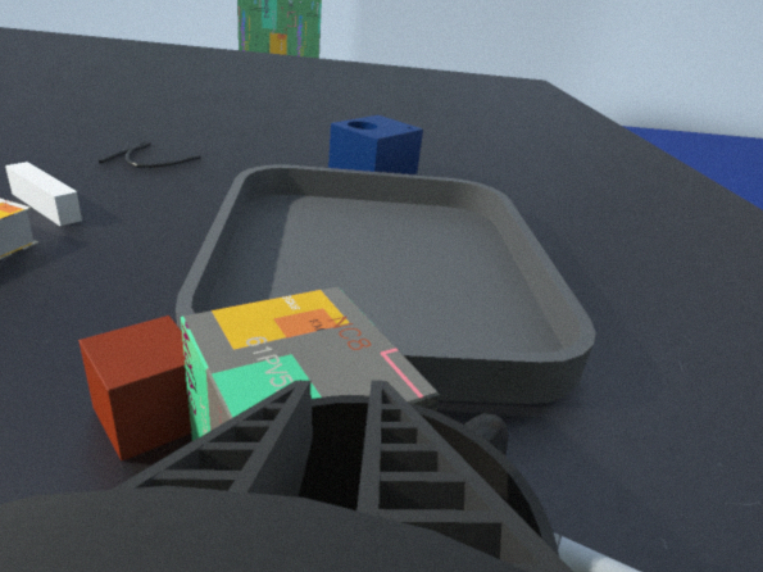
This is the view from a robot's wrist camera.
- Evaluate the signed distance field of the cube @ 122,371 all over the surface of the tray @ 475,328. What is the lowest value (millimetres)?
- approximately 9 millimeters
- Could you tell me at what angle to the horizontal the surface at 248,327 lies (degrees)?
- approximately 0 deg
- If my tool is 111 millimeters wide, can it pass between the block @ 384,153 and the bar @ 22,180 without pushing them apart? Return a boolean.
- true
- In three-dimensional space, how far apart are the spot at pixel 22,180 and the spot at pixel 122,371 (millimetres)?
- approximately 285 millimeters
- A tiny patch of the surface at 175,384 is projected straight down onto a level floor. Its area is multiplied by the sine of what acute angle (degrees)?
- approximately 0 deg
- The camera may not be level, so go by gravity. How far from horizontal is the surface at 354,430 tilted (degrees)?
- approximately 90 deg
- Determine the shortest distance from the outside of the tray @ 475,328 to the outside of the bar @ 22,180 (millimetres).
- approximately 105 millimeters
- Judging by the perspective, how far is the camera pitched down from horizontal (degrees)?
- approximately 30 deg
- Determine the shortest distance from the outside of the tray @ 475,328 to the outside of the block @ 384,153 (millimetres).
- approximately 5 millimeters
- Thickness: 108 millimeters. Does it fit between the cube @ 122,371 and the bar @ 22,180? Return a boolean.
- true
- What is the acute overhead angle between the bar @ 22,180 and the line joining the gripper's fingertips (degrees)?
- approximately 39 deg
